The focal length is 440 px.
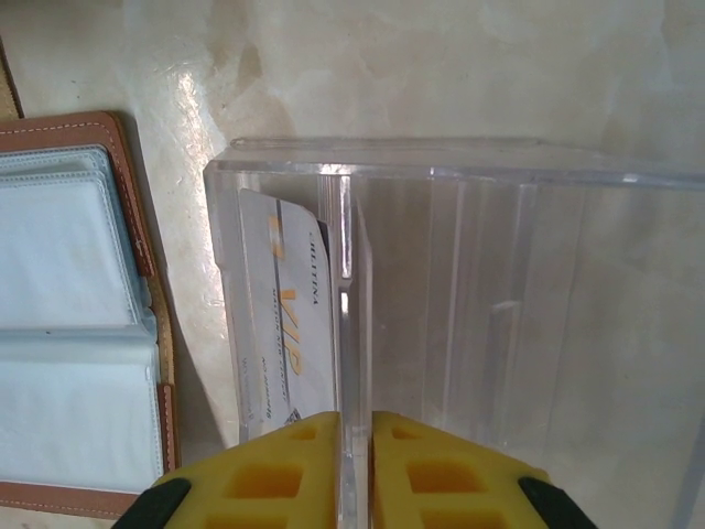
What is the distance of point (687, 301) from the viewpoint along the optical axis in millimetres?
126

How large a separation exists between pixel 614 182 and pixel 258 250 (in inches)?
4.02

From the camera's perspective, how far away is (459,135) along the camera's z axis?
124mm

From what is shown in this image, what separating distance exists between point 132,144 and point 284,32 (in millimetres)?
64

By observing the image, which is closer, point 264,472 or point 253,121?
point 264,472

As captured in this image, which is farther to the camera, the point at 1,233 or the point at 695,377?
the point at 1,233

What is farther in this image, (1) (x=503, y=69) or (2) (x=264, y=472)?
(1) (x=503, y=69)

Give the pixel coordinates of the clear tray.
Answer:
(529, 308)

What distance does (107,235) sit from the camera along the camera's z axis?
0.15 metres

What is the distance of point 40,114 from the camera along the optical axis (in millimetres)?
149

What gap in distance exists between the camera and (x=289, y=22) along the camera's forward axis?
12.3 centimetres

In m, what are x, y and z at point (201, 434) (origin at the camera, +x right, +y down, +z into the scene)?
(-0.064, 0.070, 0.183)

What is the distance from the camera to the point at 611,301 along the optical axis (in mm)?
131

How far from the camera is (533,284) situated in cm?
13.4

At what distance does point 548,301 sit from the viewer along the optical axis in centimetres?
13.5

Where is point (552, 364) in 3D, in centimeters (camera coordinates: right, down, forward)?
(6.5, 3.1, 14.1)

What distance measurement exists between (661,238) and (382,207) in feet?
0.26

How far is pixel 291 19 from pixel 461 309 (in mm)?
101
